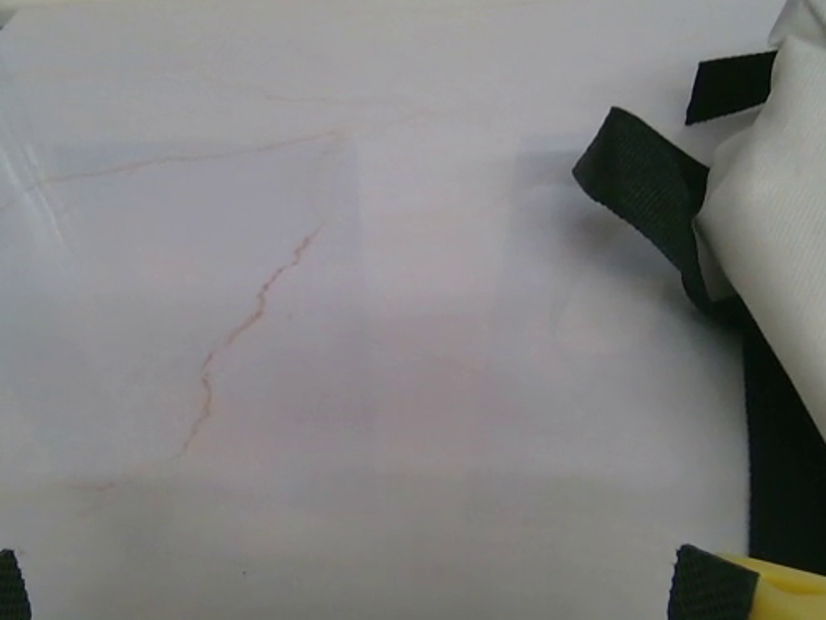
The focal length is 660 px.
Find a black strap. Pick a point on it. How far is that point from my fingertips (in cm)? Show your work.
Where the fingertips would meet: pixel (344, 588), depth: about 9.4 cm
Black strap: pixel (728, 83), depth: about 26.1 cm
Ahead = object depth - fingertip depth = 26.1 - 9.4 = 16.7 cm
Right of the fingertips: about 15.8 cm
Down from the fingertips: about -14.0 cm
Straight-line distance = sqrt(ahead^2 + right^2 + down^2) = sqrt(16.7^2 + 15.8^2 + (-14.0)^2) = 26.9 cm
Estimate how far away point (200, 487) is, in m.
0.174
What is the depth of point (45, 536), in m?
0.168
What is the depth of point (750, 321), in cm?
19.4
